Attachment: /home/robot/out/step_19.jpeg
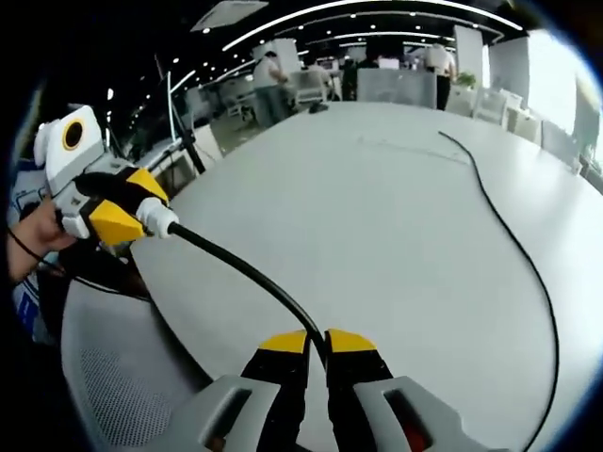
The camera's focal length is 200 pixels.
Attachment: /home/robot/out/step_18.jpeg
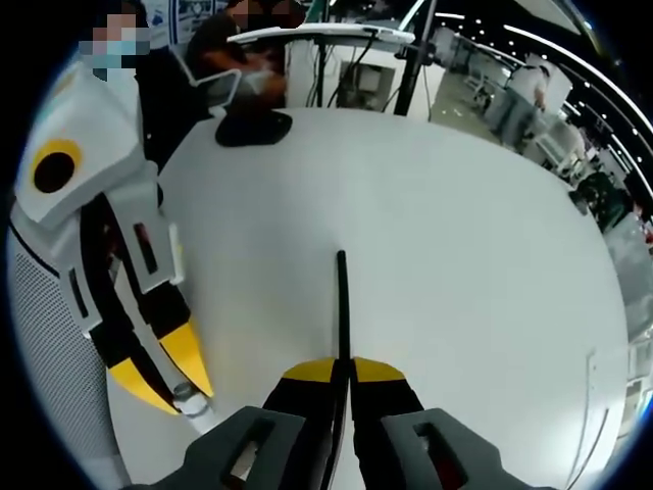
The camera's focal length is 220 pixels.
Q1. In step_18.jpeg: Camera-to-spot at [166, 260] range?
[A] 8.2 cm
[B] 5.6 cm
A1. A

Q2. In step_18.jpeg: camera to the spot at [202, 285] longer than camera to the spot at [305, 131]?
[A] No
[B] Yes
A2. A

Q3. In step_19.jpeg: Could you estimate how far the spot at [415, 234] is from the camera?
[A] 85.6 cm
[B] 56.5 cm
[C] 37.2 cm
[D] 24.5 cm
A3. D

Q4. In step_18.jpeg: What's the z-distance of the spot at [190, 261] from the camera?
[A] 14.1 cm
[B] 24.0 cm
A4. A

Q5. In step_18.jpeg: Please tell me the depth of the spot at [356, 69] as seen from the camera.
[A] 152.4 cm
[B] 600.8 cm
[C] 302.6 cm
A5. A

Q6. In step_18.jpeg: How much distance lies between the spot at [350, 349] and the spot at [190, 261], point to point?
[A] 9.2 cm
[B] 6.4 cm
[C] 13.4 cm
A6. C

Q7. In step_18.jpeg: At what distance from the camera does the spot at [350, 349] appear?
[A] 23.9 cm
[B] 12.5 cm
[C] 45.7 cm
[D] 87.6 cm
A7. B

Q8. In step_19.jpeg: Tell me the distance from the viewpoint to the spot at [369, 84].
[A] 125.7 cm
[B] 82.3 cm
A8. B

